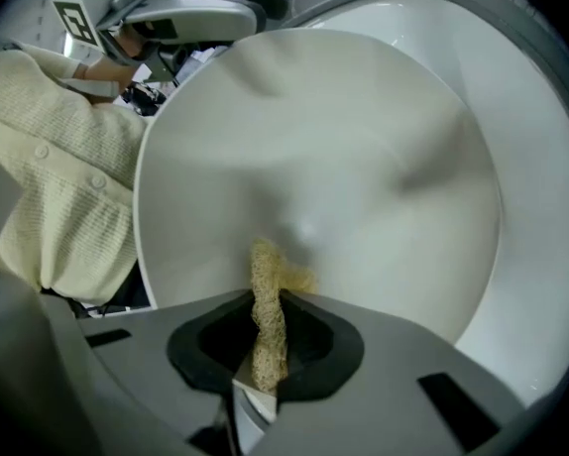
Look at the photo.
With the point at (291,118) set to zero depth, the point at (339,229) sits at three centimetres.
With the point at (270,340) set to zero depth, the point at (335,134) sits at seven centimetres.
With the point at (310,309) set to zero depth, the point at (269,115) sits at six centimetres.
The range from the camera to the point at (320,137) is fifteen centimetres.
